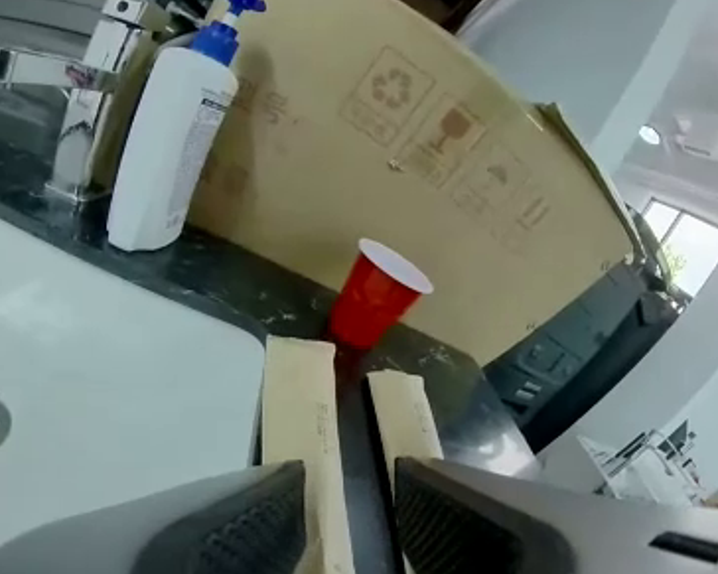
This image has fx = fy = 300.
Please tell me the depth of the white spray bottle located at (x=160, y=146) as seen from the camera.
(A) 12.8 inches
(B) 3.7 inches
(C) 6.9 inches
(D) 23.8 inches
C
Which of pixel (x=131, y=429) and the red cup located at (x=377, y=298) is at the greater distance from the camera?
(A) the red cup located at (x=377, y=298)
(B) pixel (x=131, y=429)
A
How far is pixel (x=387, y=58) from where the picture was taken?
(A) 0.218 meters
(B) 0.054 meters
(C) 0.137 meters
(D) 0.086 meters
A
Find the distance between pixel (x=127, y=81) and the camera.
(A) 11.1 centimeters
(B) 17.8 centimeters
B
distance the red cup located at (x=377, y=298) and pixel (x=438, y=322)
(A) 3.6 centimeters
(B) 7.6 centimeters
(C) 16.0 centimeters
C
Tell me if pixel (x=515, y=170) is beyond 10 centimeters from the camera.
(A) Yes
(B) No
A
